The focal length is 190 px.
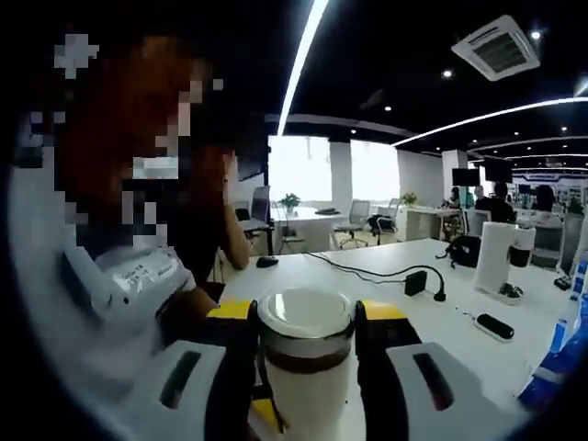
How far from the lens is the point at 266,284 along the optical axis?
606 mm

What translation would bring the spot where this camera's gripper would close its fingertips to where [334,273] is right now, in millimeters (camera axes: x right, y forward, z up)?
(100, 561, -156)

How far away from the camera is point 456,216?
3033 millimetres

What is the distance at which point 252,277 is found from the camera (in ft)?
2.174

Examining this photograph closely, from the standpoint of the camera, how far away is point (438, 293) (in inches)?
16.05

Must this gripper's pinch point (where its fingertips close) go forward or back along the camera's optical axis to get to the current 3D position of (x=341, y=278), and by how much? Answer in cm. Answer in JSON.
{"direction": "forward", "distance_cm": 50.7}

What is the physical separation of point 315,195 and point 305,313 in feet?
16.111

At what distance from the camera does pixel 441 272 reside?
575 mm

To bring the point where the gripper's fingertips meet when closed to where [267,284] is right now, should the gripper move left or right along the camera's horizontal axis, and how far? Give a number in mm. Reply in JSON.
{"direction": "left", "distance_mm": 133}

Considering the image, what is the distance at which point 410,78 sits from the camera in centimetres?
224.9

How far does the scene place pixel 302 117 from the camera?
4171 millimetres

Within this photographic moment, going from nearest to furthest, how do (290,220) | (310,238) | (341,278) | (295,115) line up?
(341,278) → (290,220) → (310,238) → (295,115)

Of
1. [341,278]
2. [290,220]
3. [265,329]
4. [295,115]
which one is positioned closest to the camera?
[265,329]

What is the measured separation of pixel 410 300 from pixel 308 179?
462.8 cm

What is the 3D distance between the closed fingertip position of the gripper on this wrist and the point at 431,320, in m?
0.398

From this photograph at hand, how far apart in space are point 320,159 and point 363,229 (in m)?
2.508

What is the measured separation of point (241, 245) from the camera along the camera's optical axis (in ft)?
2.382

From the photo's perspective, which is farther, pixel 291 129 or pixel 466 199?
pixel 291 129

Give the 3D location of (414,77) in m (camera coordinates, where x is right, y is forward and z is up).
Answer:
(1.805, 2.178, 2.271)

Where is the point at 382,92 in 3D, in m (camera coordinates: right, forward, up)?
(1.468, 2.894, 2.332)

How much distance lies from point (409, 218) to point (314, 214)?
2.027m

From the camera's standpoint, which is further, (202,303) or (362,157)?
(362,157)

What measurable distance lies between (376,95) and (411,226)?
8.850 feet

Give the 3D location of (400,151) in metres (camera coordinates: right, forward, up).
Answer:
(2.940, 5.229, 2.001)

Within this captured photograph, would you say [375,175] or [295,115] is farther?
[375,175]

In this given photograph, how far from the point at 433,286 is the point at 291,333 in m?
0.610

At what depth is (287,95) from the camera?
274.3 centimetres
